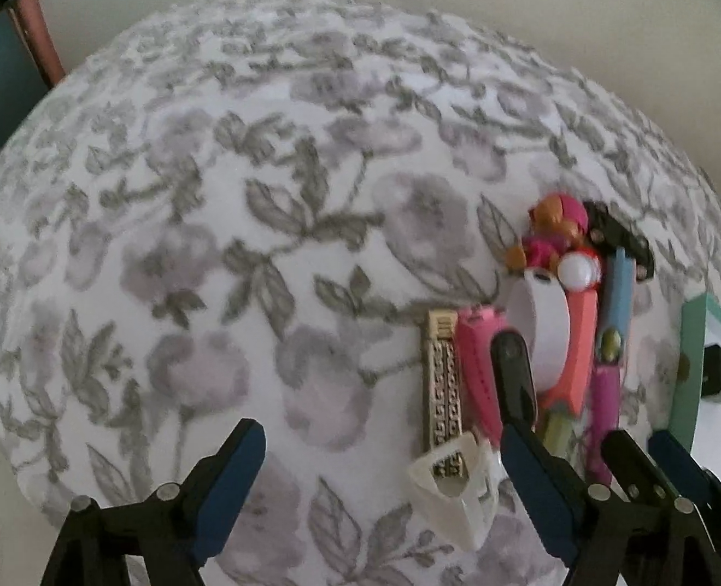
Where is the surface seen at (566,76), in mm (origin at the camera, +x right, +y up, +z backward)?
(251, 287, -302)

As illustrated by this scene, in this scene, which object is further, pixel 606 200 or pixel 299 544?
pixel 606 200

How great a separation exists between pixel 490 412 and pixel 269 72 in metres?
0.331

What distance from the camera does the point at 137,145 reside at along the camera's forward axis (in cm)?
22.9

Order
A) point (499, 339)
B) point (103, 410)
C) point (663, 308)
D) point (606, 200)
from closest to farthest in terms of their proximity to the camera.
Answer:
point (499, 339), point (103, 410), point (663, 308), point (606, 200)

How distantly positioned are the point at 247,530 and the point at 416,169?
0.241 metres

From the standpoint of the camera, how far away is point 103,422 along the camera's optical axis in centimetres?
14.9

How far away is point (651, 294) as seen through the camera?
19.3 cm

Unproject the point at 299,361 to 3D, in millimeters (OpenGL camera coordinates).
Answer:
(-32, -35, -168)

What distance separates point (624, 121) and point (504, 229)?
0.990ft

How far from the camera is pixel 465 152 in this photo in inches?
8.96

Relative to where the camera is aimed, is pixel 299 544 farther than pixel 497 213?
No

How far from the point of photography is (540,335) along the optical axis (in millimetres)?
132

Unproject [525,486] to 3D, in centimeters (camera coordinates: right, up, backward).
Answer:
(4.8, -5.6, -7.7)

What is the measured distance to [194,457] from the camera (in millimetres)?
146

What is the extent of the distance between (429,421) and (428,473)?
2.6cm

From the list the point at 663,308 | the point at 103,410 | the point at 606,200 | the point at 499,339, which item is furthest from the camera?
the point at 606,200

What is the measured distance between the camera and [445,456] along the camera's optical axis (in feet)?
0.429

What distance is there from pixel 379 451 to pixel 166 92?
0.377 meters

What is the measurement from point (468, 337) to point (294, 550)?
138 mm

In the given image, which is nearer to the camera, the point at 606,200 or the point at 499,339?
the point at 499,339

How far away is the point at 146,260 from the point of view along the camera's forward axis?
188 millimetres

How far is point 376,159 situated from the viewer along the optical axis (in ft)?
0.721
